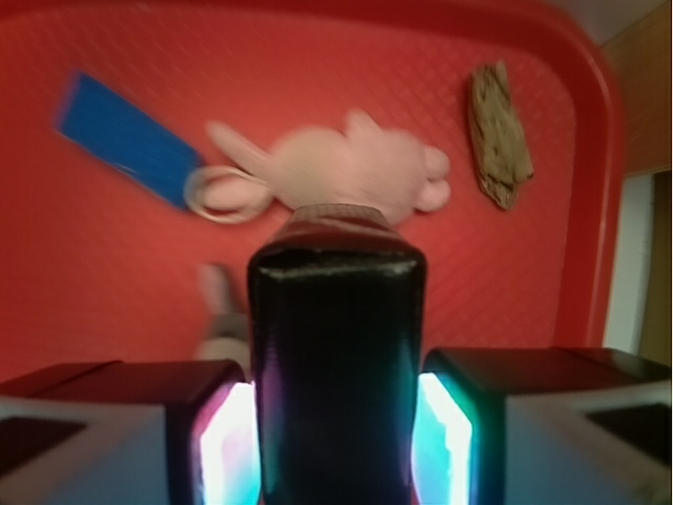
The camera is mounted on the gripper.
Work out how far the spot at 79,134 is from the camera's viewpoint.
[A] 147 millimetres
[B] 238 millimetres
A
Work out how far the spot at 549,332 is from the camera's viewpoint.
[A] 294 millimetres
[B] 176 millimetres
B
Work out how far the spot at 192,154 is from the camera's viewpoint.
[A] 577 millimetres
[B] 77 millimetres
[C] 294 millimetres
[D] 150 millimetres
D
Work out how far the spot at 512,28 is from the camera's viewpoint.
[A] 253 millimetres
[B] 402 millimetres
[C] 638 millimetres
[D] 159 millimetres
D
